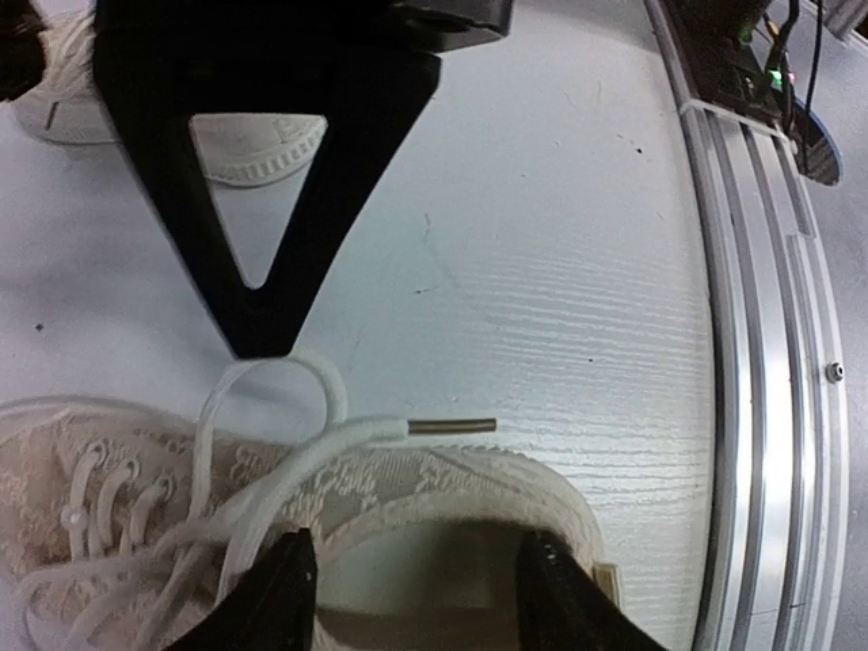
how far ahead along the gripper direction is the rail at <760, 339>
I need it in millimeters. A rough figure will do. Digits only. 104
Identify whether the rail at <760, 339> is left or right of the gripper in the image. right
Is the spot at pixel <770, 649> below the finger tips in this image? yes
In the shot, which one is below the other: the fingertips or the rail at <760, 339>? the fingertips
